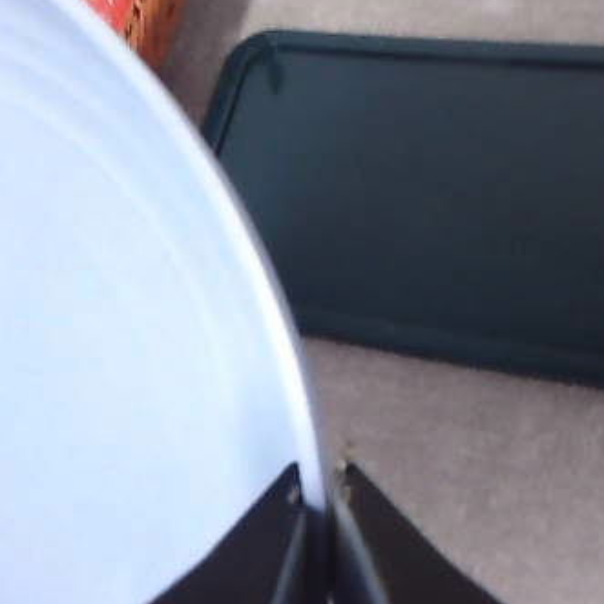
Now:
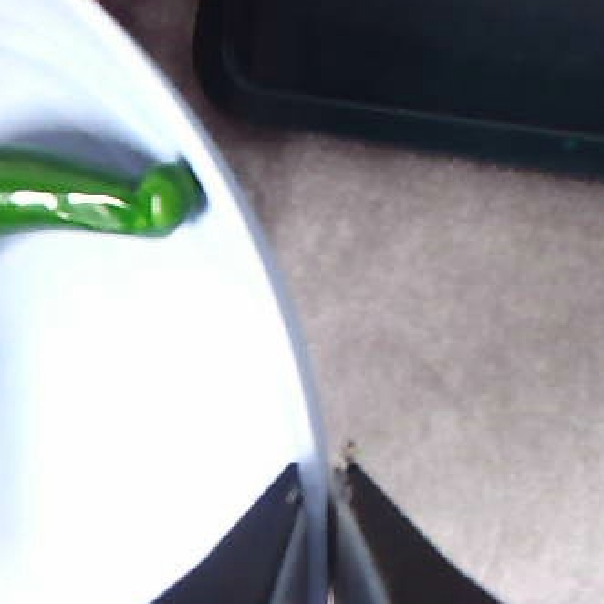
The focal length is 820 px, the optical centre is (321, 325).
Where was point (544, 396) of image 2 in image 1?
hidden
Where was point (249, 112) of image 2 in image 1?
hidden
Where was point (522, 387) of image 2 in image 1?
hidden
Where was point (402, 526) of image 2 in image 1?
on the gripper
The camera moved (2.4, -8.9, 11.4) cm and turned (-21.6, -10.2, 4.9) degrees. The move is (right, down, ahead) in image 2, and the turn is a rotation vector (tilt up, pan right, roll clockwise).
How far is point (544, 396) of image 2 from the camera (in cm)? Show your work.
Match in image 1: hidden, so can't triangulate
Depth by eye ≈ 23.4 cm
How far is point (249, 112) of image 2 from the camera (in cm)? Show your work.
Match in image 1: hidden, so can't triangulate
Depth by eye ≈ 26.8 cm
